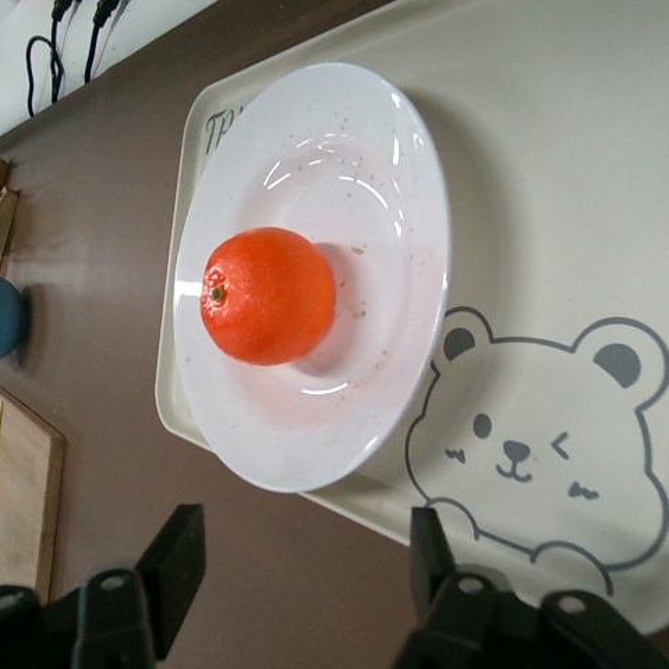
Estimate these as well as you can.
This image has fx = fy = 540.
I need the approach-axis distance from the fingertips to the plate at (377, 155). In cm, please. Approximately 12.7 centimeters.
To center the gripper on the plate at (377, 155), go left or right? I'd say right.
